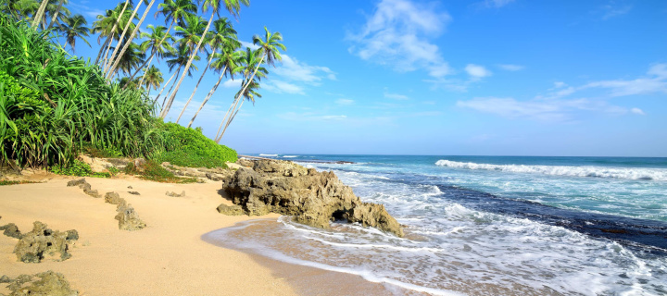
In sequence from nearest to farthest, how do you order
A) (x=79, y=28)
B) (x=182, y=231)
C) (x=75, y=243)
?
(x=75, y=243) → (x=182, y=231) → (x=79, y=28)

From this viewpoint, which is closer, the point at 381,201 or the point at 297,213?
the point at 297,213

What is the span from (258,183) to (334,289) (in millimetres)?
4445

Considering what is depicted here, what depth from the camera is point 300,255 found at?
13.1 feet

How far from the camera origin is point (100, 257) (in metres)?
3.08

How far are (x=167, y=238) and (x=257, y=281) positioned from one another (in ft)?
6.56

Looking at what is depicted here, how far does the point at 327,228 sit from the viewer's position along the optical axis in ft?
19.0

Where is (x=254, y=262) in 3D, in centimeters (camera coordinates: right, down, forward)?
(-98, 141, 359)

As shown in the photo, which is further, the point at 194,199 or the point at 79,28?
the point at 79,28

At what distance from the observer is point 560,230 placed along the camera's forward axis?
6.40 m

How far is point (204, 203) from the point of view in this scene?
6.95 m

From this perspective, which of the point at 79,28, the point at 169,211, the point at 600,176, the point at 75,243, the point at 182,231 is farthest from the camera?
the point at 79,28

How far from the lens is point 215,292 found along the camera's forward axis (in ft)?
8.67

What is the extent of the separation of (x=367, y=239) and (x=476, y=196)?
28.4ft

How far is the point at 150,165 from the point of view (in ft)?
30.8

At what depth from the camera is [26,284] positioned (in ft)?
7.39

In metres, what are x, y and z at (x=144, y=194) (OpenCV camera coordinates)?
(-4.24, 1.05, 6.51)

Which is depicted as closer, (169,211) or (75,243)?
(75,243)

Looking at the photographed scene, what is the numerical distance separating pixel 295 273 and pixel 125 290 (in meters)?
1.59

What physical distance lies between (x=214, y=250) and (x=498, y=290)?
3.53m

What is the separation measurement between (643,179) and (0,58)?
32311 millimetres

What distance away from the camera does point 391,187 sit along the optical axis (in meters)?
14.4

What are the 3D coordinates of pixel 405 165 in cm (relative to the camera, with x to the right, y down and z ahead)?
(1132, 270, 4591)
